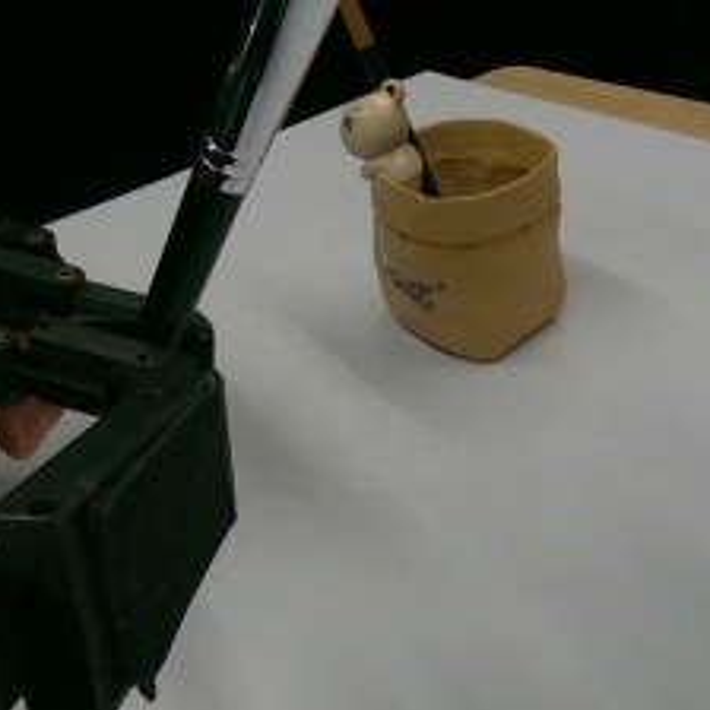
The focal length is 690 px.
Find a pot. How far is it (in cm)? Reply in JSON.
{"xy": [470, 264], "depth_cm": 26.2}
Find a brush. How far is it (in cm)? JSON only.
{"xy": [242, 144], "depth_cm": 13.7}
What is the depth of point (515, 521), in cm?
22.9
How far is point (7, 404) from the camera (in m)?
0.175
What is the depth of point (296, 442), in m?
0.272
